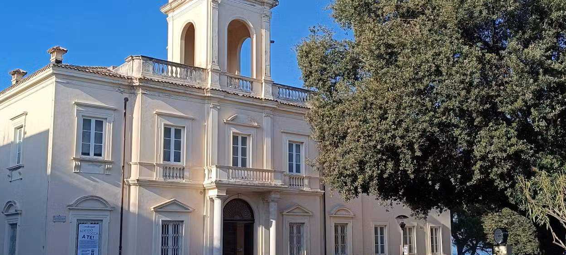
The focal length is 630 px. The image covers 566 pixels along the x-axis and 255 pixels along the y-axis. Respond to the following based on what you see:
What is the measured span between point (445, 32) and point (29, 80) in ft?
58.6

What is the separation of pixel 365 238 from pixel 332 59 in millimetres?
16251

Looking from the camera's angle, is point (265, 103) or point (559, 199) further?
point (265, 103)

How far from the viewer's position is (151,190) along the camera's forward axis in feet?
83.7

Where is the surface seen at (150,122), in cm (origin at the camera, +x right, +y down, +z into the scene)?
(-535, -17, 2605)

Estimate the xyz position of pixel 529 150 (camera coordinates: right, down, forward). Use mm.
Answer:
(5327, 493, 13216)

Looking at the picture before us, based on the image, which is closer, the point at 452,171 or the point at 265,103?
the point at 452,171

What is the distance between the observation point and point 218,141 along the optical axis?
89.7 ft

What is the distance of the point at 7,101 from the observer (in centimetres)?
2851

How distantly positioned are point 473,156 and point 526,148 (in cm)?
133

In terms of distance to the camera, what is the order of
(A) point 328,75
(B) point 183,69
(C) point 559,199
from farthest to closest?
(B) point 183,69, (A) point 328,75, (C) point 559,199

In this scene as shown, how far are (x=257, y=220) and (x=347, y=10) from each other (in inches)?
518

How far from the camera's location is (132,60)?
26.4 meters

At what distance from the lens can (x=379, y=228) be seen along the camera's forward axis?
32.6 m

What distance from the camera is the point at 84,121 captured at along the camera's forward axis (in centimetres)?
2498

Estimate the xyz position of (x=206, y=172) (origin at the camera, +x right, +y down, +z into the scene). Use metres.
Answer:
(-3.19, 1.92, 26.74)

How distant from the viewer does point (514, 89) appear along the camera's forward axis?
1306 centimetres

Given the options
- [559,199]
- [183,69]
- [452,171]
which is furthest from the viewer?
[183,69]

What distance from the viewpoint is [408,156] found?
14601 mm

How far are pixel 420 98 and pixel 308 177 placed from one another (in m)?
16.2

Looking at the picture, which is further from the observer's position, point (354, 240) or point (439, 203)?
point (354, 240)

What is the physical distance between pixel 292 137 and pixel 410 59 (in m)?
15.7

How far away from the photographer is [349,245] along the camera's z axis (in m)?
30.9
